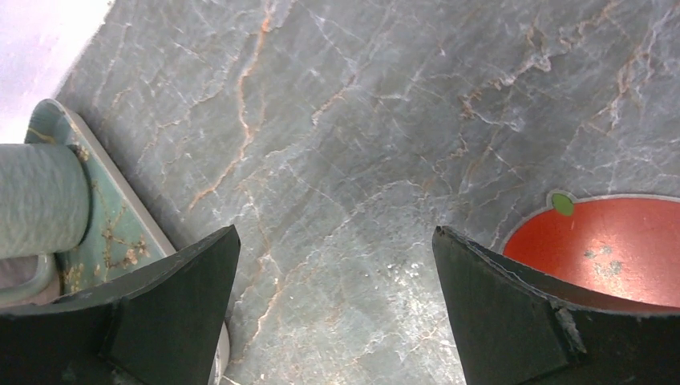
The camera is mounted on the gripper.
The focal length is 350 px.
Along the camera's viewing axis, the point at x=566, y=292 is 3.0 inches out.
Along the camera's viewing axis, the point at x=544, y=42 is 5.4 inches out.
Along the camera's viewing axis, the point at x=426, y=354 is 6.7 inches out.
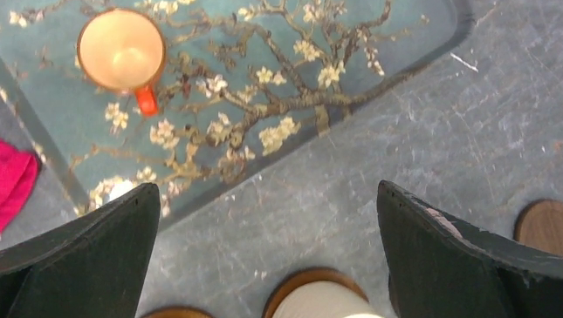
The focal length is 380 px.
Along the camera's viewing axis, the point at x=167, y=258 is 13.4 inches out.
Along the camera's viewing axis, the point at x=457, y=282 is 3.4 inches out.
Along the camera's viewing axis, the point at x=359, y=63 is 15.2 inches out.
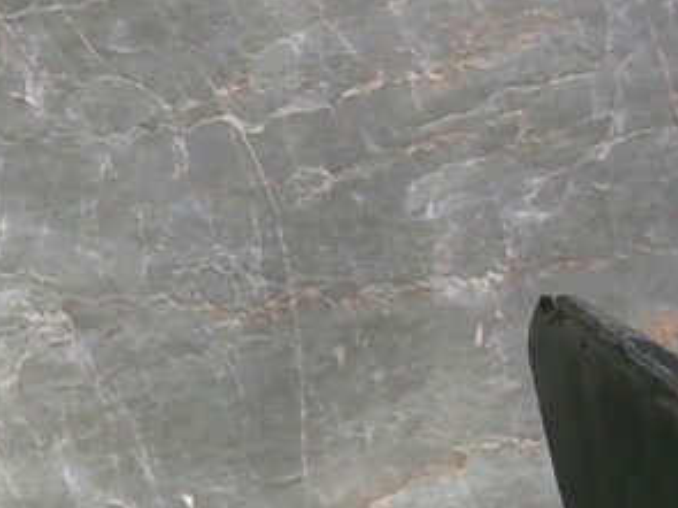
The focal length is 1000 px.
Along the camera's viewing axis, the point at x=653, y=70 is 11.5 inches out.
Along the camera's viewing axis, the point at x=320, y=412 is 11.0 inches out.
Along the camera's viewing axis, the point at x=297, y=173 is 11.1 inches out.
